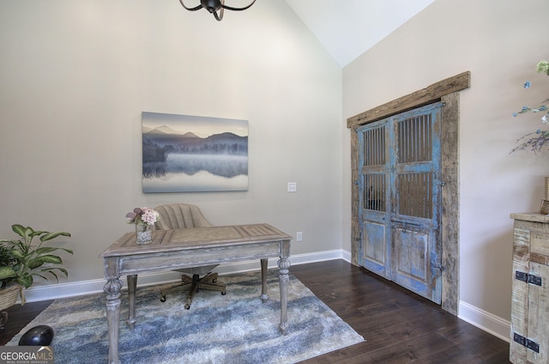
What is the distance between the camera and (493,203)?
1.94 m

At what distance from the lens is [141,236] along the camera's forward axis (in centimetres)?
167

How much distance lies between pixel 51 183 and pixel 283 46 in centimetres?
336

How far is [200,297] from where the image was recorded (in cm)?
251

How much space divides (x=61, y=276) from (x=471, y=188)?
13.8 feet

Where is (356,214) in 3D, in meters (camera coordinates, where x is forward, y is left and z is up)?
(3.51, -1.22, -0.48)

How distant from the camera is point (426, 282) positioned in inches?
97.2

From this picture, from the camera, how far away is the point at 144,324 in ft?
6.70

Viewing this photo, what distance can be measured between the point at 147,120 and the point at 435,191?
328 cm

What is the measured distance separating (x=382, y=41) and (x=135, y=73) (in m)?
3.09

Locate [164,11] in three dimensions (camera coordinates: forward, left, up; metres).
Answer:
(2.89, 1.35, 2.09)

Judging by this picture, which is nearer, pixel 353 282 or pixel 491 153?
pixel 491 153

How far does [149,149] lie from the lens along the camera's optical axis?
2805 mm

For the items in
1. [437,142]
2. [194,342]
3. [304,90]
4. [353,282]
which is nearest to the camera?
[194,342]

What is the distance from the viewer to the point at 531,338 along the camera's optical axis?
1.41 m

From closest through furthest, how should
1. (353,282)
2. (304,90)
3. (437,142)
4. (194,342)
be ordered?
(194,342), (437,142), (353,282), (304,90)

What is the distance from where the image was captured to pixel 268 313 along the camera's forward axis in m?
2.19

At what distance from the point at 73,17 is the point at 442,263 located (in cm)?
465

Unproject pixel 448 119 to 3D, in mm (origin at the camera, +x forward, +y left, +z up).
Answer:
(2250, -1659, 594)

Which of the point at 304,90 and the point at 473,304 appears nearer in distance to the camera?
the point at 473,304

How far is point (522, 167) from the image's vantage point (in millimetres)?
1768

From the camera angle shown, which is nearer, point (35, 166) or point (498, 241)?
point (498, 241)

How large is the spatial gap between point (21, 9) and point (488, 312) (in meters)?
5.26
